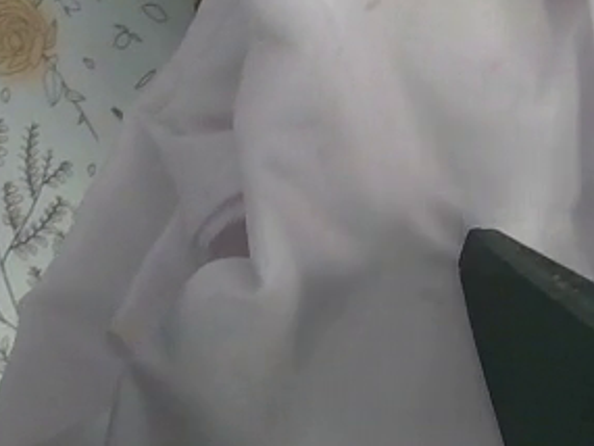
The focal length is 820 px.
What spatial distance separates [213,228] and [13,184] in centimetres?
15.7

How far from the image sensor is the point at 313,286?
133mm

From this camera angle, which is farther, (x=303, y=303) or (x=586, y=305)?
(x=303, y=303)

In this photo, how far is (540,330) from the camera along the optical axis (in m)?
0.119

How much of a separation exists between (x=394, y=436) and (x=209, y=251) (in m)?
0.042

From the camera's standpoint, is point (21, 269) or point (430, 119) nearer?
point (430, 119)

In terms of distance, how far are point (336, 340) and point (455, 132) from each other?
4.0 centimetres

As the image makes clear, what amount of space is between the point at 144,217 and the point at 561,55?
78 mm

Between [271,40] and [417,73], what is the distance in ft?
0.087

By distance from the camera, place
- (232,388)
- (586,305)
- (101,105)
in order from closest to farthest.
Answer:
(586,305) < (232,388) < (101,105)

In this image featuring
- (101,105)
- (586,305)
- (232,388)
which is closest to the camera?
(586,305)

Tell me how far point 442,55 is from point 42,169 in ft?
0.561

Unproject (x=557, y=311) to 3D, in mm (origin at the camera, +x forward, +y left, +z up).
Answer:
(112, -34, -11)

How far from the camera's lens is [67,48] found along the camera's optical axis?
0.847 feet

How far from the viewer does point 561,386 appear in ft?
0.367

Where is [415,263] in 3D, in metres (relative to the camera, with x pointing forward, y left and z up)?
(0.139, -0.020, -0.006)

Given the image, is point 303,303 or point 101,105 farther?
point 101,105

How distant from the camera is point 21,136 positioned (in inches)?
10.44

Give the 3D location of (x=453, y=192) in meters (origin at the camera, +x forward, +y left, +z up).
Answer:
(0.142, -0.026, 0.005)

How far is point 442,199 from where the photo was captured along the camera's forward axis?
5.55 inches

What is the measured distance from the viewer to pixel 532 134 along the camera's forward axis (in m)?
0.143

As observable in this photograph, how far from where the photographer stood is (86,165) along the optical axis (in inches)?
10.62

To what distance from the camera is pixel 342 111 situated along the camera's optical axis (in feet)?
0.432
